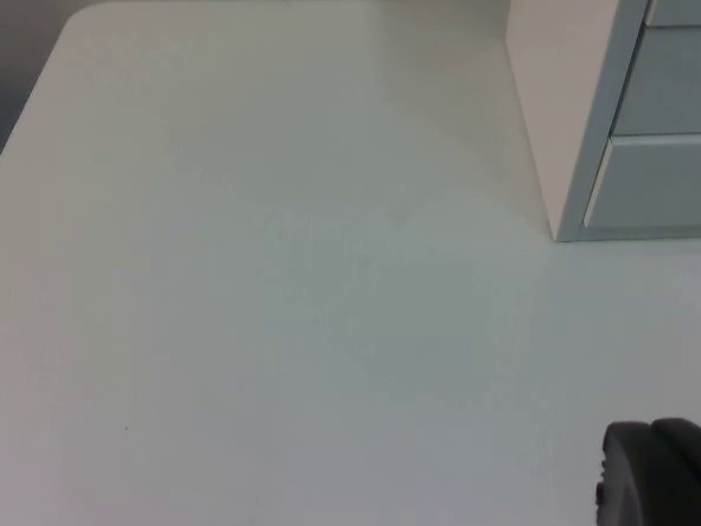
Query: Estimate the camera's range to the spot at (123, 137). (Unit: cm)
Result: 61.4 cm
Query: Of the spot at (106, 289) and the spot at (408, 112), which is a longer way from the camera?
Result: the spot at (408, 112)
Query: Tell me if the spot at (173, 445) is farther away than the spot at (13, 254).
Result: no
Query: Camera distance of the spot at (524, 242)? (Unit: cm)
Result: 52.3 cm
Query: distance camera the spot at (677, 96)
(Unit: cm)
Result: 42.4 cm
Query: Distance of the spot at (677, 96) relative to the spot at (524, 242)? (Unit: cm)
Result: 14.3 cm
